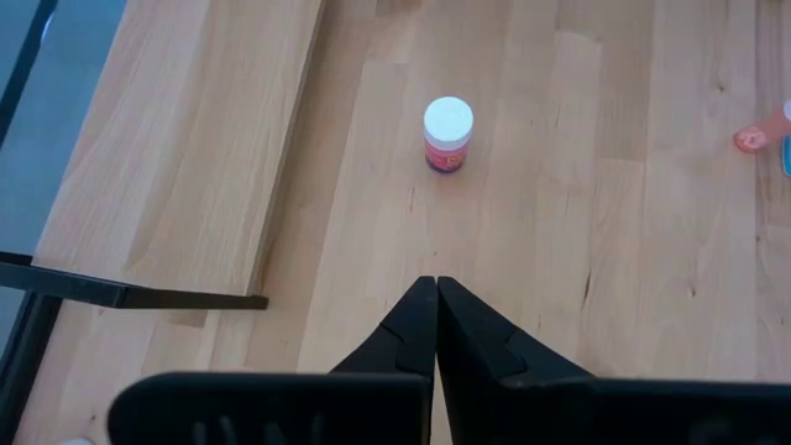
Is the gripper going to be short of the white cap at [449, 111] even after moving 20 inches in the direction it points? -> no
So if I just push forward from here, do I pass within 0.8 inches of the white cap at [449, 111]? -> no
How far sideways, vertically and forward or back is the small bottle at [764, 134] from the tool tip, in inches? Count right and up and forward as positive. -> +12.2, +0.5, +10.2
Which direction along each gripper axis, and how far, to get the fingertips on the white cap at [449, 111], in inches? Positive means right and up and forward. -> +1.1, +1.3, +9.1
